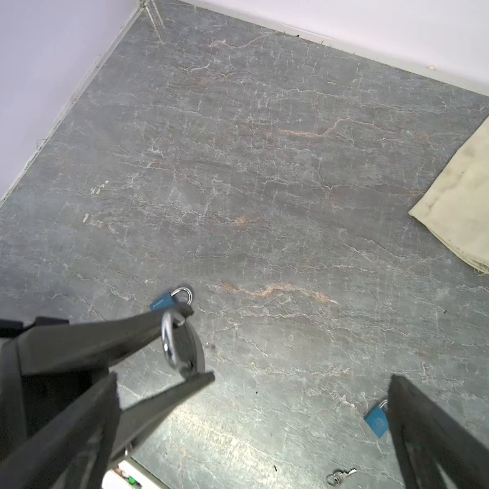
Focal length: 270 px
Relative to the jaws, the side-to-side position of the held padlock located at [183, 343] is 35 millimetres to the left.
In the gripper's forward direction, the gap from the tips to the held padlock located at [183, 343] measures 46 millimetres.
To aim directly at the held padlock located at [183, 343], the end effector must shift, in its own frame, down.
